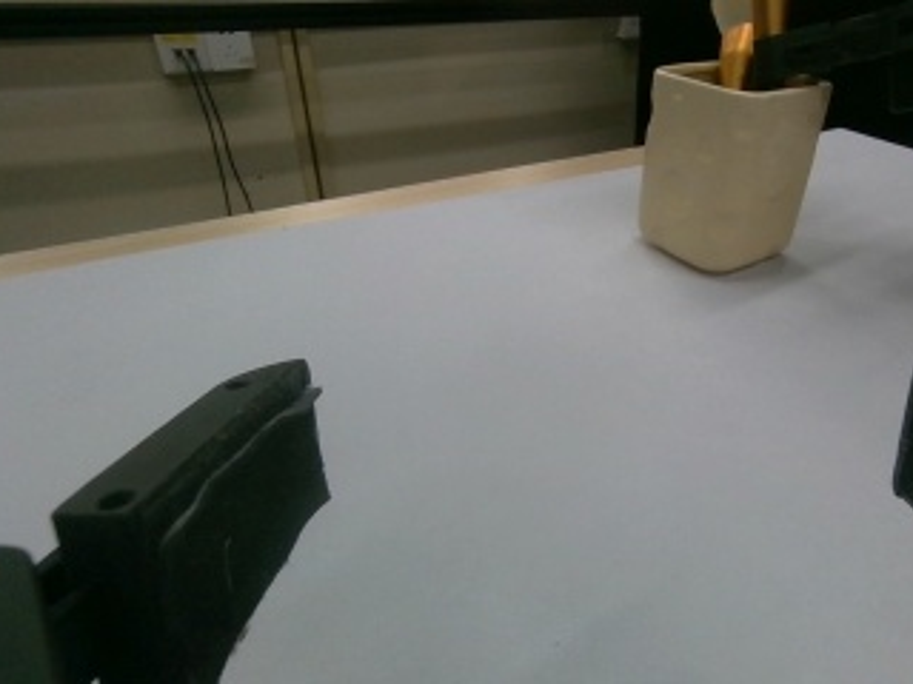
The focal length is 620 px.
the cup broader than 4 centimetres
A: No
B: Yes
B
